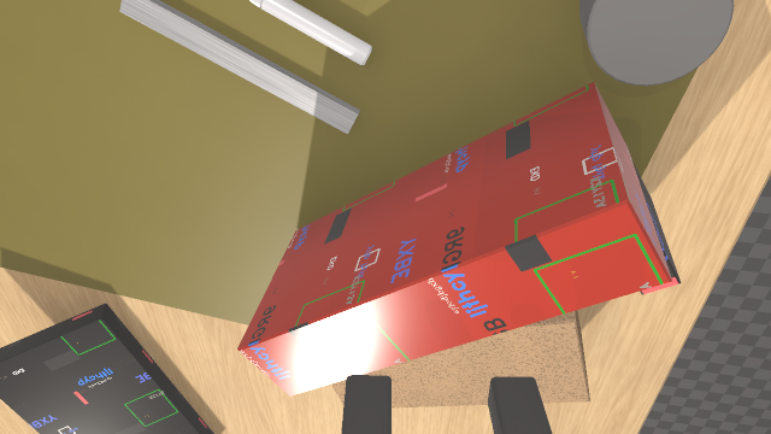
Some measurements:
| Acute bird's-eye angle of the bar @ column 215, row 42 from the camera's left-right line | 27° |
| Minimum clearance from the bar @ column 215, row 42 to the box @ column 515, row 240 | 31 millimeters |
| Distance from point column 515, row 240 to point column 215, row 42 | 144 millimeters |
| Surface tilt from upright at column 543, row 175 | 0° |
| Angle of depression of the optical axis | 51° |
